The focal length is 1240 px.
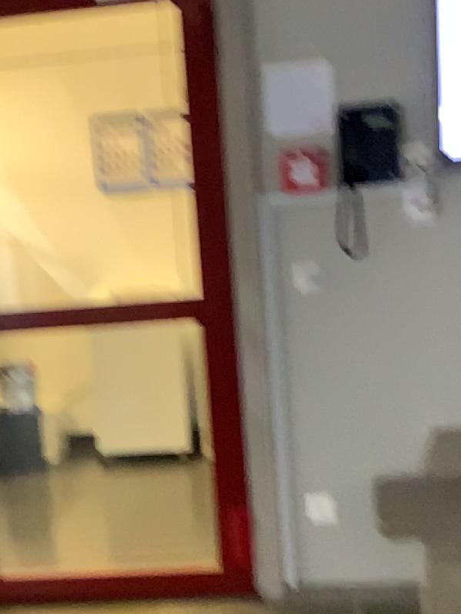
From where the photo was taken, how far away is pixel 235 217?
13.7 feet

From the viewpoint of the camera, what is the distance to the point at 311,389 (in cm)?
418

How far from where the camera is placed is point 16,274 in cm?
445

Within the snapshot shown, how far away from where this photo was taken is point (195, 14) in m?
4.15

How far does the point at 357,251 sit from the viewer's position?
412cm

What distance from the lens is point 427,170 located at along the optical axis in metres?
4.02

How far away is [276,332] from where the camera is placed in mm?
4159

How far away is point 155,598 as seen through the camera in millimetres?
4408

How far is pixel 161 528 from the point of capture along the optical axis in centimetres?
459
